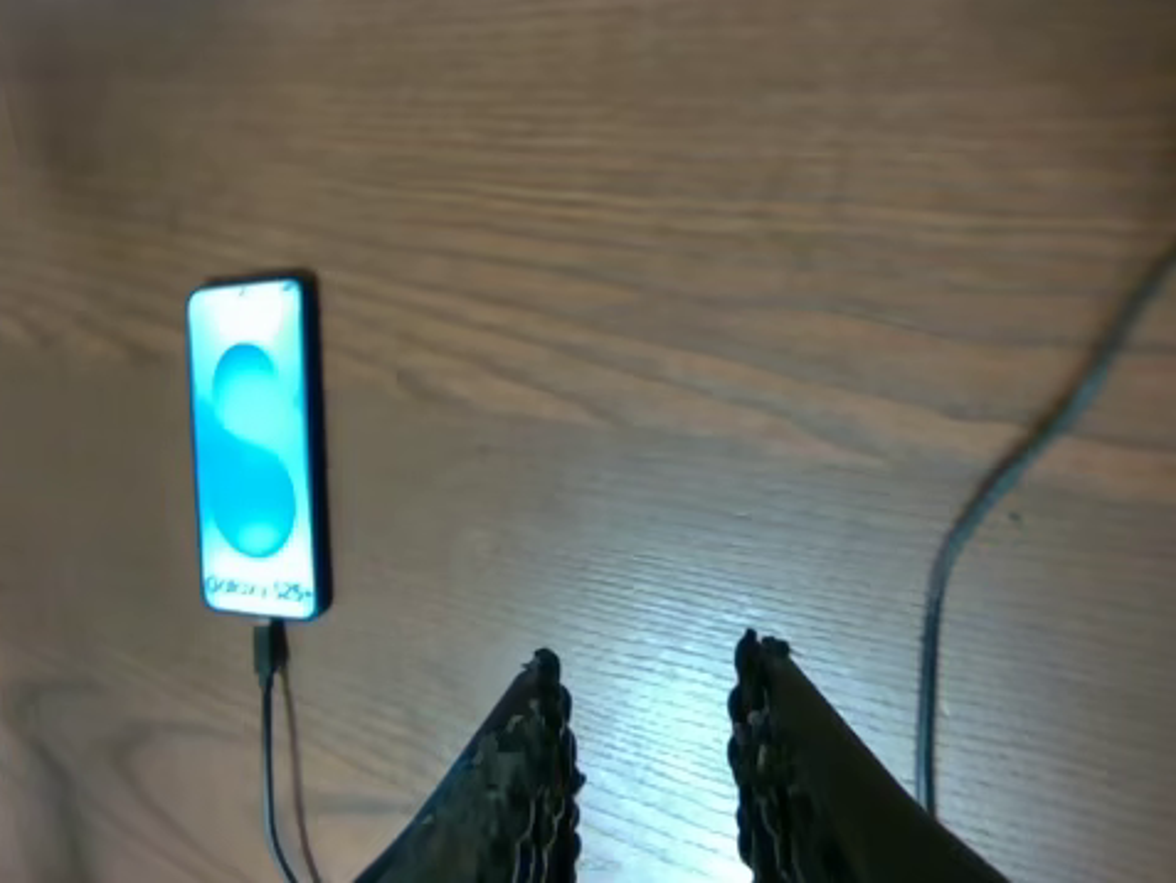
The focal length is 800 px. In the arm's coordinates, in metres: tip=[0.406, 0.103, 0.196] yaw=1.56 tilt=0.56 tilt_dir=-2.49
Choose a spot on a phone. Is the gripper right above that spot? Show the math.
Phone: pixel (257, 430)
Where the gripper would land: (834, 535)
Offset right in the picture: about -0.261 m
Offset up in the picture: about 0.036 m
Picture right, in the arm's axes = (cos(yaw), sin(yaw)) = (cos(1.56), sin(1.56)) = (0.011, 1.000)
Picture up, in the arm's axes = (-sin(yaw), cos(yaw)) = (-1.000, 0.011)
Move = offset right * picture right + offset up * picture up = -0.261 * (0.011, 1.000) + 0.036 * (-1.000, 0.011) = (-0.039, -0.261) m
New position = tip + move = (0.406, 0.103) + (-0.039, -0.261) = (0.367, -0.158) m
Distance to move = sqrt((-0.039)^2 + (-0.261)^2) = 0.264 m
Lined up (within 0.02 m)? 0.264 >= 0.02, so no
